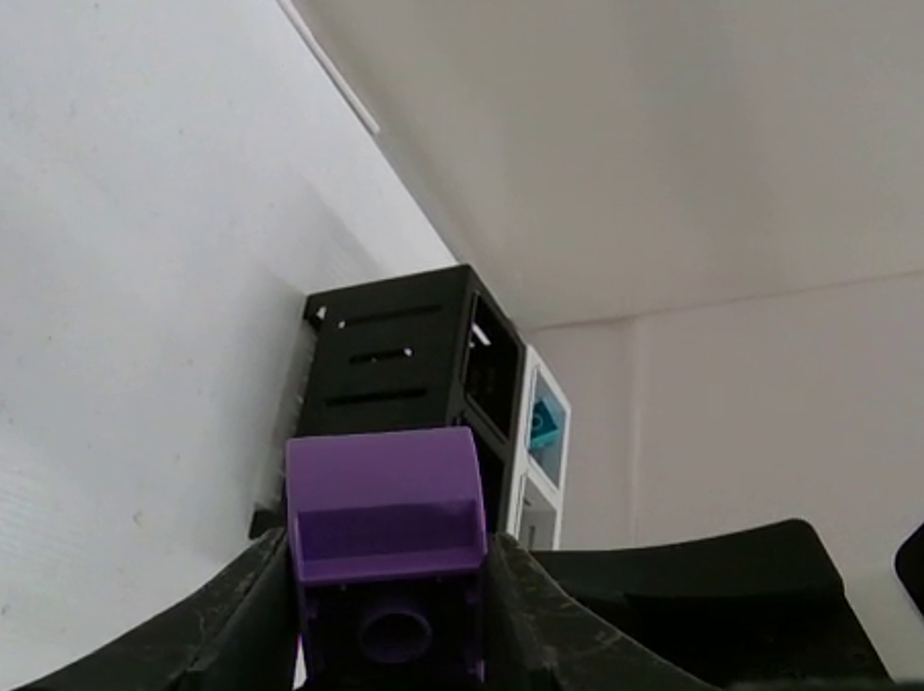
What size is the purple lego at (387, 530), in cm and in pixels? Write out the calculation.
Real size ≈ 4.2 cm
Opposite edges: (382, 434), (395, 672)
Apparent size = √((395 − 382)² + (672 − 434)²) = 238 px
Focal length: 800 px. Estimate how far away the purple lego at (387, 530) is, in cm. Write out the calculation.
Distance = focal length × real size ÷ apparent size = 800 × 4.2 ÷ 238 = 14.1 cm
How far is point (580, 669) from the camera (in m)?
0.083
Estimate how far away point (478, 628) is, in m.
0.139
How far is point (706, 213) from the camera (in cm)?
74.8
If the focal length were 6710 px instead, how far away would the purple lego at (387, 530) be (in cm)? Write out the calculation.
Distance = focal length × real size ÷ apparent size = 6710 × 4.2 ÷ 238 = 118.4 cm
